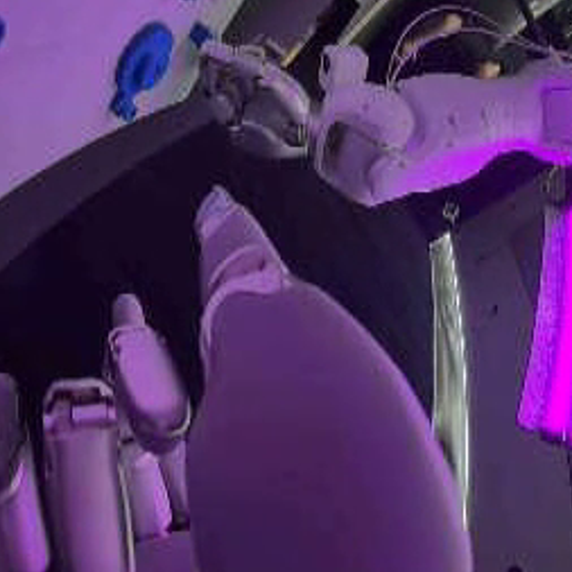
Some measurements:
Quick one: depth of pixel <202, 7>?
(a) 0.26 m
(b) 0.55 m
(a)
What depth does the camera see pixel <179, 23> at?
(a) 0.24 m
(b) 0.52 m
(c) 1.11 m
(a)
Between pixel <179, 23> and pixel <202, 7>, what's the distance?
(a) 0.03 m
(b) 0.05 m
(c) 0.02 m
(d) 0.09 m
(a)
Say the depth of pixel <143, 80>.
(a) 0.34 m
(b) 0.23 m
(b)
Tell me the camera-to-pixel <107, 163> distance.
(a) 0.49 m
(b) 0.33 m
(b)
